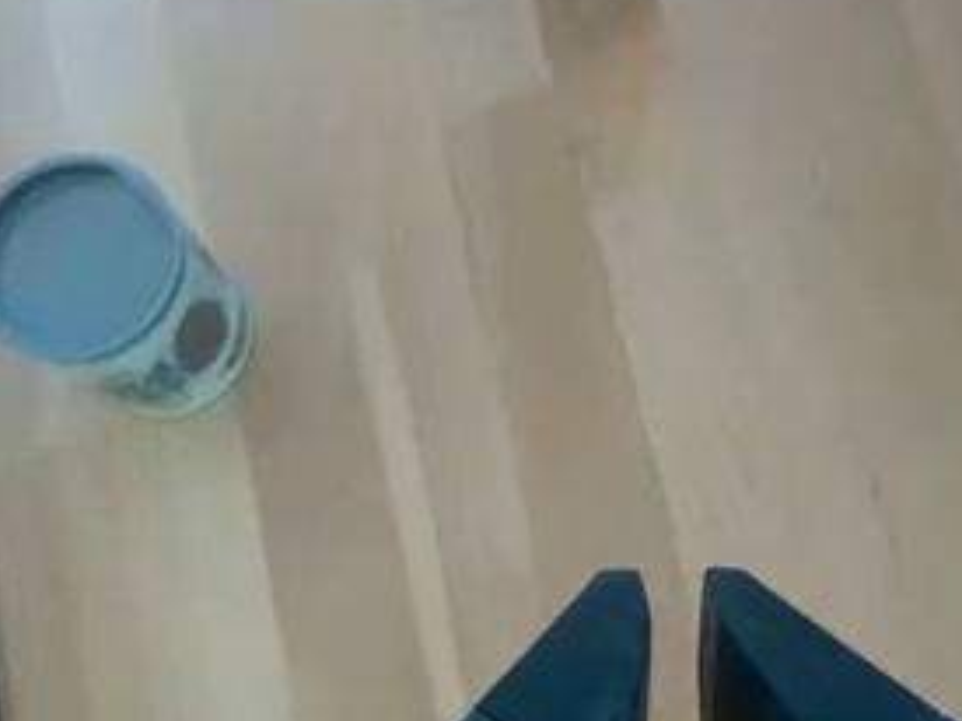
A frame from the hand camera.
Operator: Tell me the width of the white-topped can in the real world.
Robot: roughly 6.0 cm
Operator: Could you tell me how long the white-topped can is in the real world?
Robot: 9.7 cm or so.
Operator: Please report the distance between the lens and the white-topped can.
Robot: Looks like 34.0 cm.
